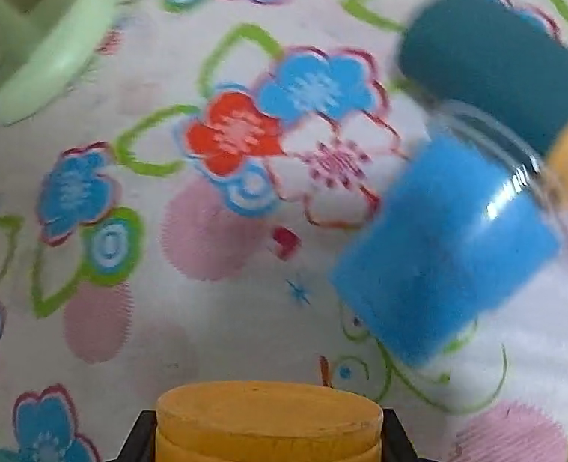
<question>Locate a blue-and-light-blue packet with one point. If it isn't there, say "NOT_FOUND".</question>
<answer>NOT_FOUND</answer>
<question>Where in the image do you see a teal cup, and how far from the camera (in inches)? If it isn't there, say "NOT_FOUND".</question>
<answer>(495, 69), 6.7 in</answer>
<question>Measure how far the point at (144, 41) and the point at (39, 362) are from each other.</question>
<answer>10.0 in</answer>
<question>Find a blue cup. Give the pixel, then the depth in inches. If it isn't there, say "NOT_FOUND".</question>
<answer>(442, 257), 5.7 in</answer>
